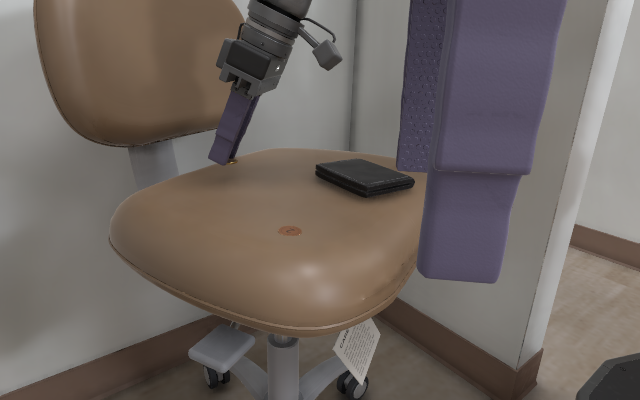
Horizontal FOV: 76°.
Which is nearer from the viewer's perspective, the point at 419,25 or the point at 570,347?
the point at 419,25

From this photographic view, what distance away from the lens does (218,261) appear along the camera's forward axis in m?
0.368

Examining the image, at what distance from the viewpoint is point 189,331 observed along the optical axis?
100.1cm

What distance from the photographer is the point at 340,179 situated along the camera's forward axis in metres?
0.540

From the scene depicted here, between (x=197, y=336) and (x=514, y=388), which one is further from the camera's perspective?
(x=197, y=336)

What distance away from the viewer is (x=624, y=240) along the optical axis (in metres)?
1.525

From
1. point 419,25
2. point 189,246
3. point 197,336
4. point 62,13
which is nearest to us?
point 419,25

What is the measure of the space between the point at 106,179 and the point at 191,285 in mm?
518

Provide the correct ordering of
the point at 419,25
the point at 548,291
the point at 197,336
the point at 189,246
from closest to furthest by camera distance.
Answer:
the point at 419,25
the point at 189,246
the point at 548,291
the point at 197,336

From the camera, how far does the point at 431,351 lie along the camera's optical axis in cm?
105.9

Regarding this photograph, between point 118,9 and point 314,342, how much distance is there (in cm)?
88.3

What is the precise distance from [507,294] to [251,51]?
0.722 meters

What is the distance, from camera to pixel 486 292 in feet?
2.954

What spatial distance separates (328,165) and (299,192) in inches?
2.89

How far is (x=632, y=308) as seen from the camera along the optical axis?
128.1cm

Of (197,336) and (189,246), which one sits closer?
(189,246)

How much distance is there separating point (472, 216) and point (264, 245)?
27.6cm

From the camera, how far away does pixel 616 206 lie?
1527 millimetres

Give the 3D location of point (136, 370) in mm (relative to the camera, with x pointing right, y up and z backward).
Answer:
(-423, -393, -941)

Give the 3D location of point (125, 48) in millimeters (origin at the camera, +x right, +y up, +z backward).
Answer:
(-252, 196, -529)

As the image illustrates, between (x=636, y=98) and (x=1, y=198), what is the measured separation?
1.823m

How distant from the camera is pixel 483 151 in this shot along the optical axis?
107 millimetres

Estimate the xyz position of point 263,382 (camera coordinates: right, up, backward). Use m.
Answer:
(-0.104, -0.335, -0.750)
